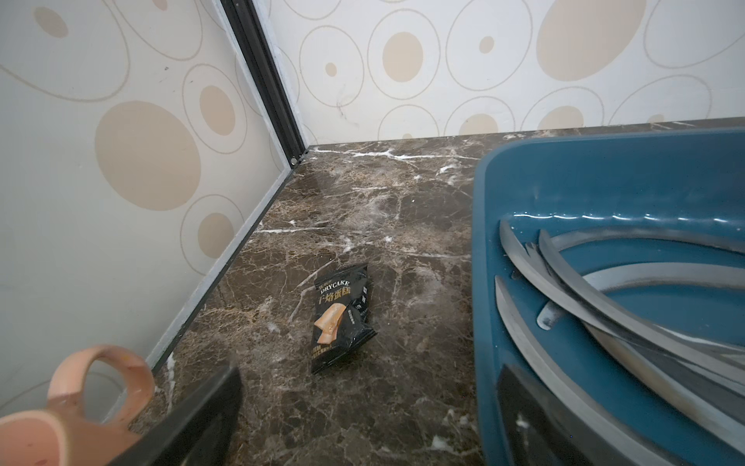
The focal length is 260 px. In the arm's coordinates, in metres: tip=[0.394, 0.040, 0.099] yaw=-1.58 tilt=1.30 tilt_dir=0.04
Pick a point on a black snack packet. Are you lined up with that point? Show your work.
Black snack packet: at (338, 319)
Going straight down, the gripper lands at: (396, 440)
Offset right in the picture ≈ -0.036 m
Offset up in the picture ≈ 0.067 m
Picture right, in the arm's axes = (cos(yaw), sin(yaw)) = (cos(-1.58), sin(-1.58)) = (-0.009, -1.000)
Picture up, in the arm's axes = (-sin(yaw), cos(yaw)) = (1.000, -0.009)
Move = offset right * picture right + offset up * picture up = -0.036 * (-0.009, -1.000) + 0.067 * (1.000, -0.009) = (0.067, 0.035) m
Goal = tip + move = (0.394, 0.040) + (0.067, 0.035) = (0.461, 0.075) m
Length of the move = sqrt(0.067^2 + 0.035^2) = 0.076 m
Lined up (within 0.02 m)? 0.076 >= 0.02, so no
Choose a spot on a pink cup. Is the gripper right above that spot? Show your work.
Pink cup: at (73, 403)
Going straight down, the gripper lands at: (396, 440)
Offset right in the picture ≈ -0.142 m
Offset up in the picture ≈ 0.003 m
Picture right, in the arm's axes = (cos(yaw), sin(yaw)) = (cos(-1.58), sin(-1.58)) = (-0.009, -1.000)
Picture up, in the arm's axes = (-sin(yaw), cos(yaw)) = (1.000, -0.009)
Move = offset right * picture right + offset up * picture up = -0.142 * (-0.009, -1.000) + 0.003 * (1.000, -0.009) = (0.004, 0.142) m
Goal = tip + move = (0.394, 0.040) + (0.004, 0.142) = (0.398, 0.182) m
Length of the move = sqrt(0.004^2 + 0.142^2) = 0.142 m
Lined up (within 0.02 m)? 0.142 >= 0.02, so no
